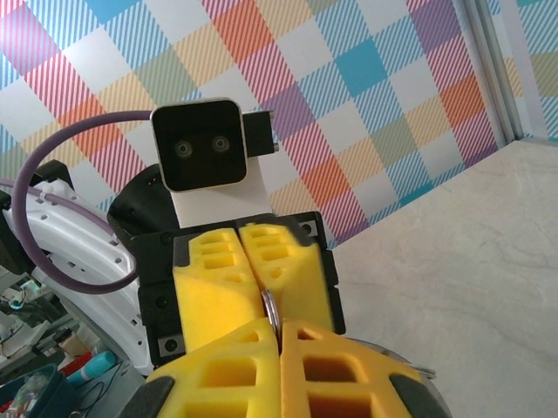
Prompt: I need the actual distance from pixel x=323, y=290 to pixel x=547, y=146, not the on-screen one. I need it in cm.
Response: roughly 75.7 centimeters

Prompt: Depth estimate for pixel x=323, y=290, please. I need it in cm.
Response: roughly 11.5 centimeters

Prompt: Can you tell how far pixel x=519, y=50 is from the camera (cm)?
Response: roughly 65.5 centimeters

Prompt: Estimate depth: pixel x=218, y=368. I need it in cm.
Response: roughly 7.2 centimeters

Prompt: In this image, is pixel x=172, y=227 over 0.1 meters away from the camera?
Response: yes

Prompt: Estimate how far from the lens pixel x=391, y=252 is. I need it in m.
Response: roughly 0.634 meters

